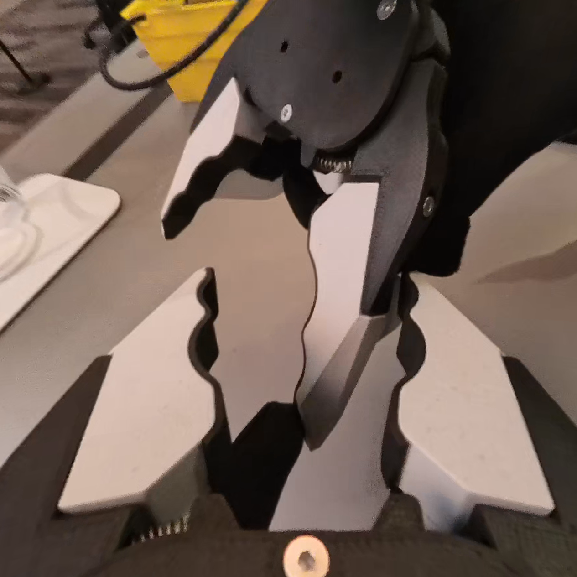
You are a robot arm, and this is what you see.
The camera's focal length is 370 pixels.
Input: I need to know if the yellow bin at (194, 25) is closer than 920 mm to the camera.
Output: Yes.
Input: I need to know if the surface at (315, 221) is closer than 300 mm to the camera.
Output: Yes.
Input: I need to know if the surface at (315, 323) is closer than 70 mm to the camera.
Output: No.
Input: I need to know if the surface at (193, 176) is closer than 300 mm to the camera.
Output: Yes.
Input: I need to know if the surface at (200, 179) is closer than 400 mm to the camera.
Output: Yes.
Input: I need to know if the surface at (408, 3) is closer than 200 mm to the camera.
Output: Yes.
